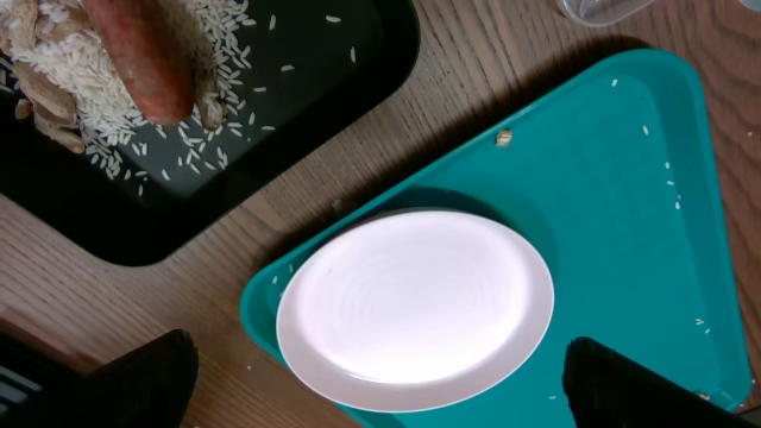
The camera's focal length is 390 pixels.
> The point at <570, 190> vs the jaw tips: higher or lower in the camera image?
higher
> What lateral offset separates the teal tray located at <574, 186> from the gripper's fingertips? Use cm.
right by 12.1 centimetres
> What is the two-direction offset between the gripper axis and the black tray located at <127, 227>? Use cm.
left by 13.6 centimetres / down by 2.4 centimetres
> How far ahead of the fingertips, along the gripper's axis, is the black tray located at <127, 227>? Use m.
0.111 metres
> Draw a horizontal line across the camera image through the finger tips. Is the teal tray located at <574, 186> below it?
no
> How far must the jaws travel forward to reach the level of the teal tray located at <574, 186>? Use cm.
15.4 centimetres
